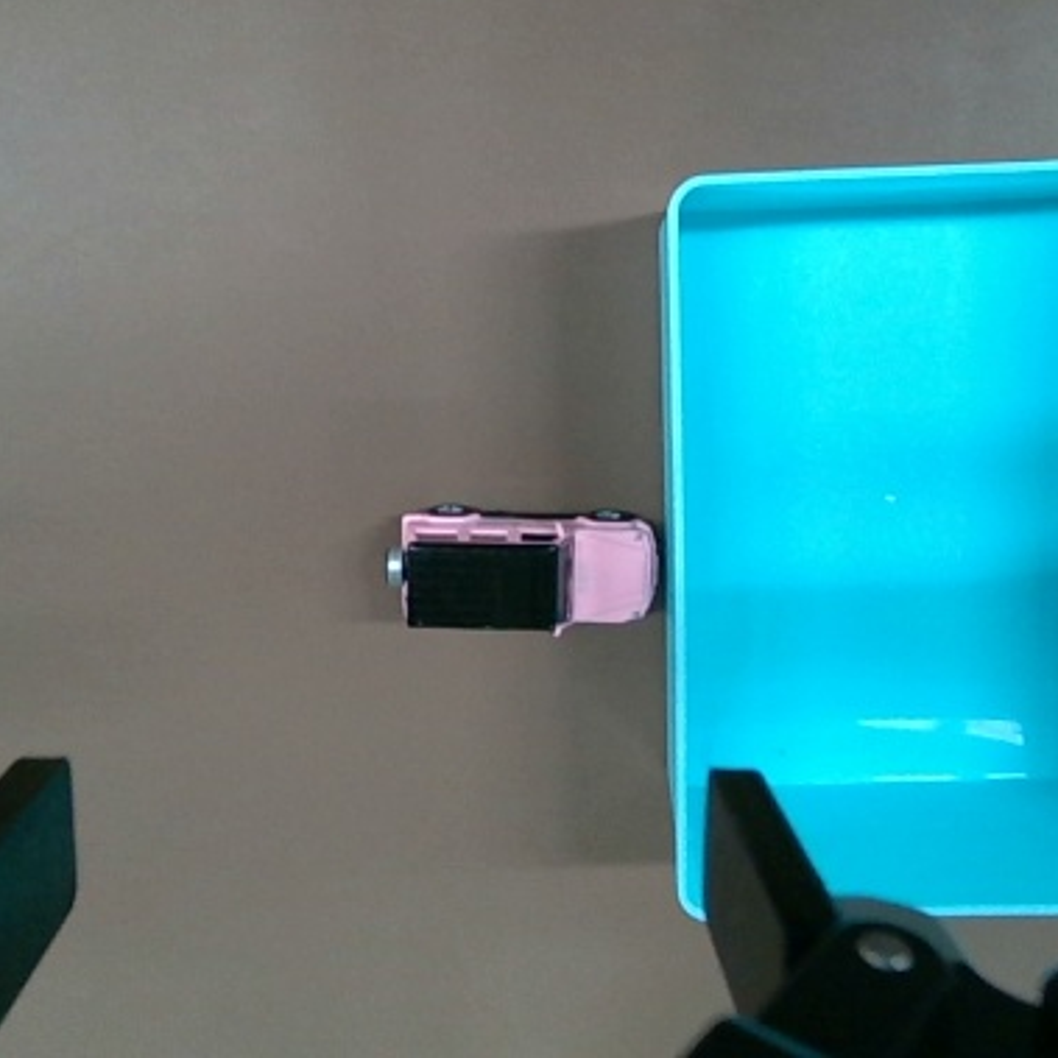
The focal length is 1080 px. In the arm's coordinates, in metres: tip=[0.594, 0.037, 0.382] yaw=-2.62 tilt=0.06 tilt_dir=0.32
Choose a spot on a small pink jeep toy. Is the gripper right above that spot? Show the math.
Small pink jeep toy: pixel (467, 568)
Going straight down, the gripper lands at: (486, 431)
Gap right in the picture ≈ -0.008 m
Gap up in the picture ≈ -0.058 m
Picture right, in the arm's axes = (cos(yaw), sin(yaw)) = (cos(-2.62), sin(-2.62)) = (-0.867, -0.498)
Picture up, in the arm's axes = (-sin(yaw), cos(yaw)) = (0.498, -0.867)
Move = gap right × picture right + gap up × picture up = -0.008 × (-0.867, -0.498) + (-0.058) × (0.498, -0.867) = (-0.022, 0.054) m
New position = tip + move = (0.594, 0.037) + (-0.022, 0.054) = (0.572, 0.091) m
Distance to move = √((-0.022)² + 0.054²) = 0.058 m
Lined up (within 0.02 m)? 0.058 ≥ 0.02, so no
